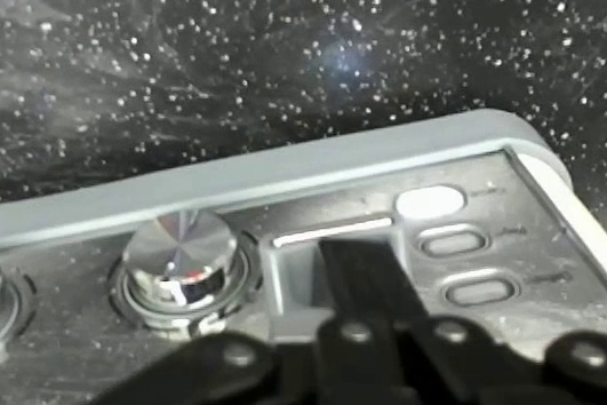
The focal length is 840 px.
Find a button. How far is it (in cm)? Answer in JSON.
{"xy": [431, 203], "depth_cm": 21.5}
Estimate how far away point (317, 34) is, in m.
0.23
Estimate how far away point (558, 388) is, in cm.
10.9
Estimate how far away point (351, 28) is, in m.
0.23
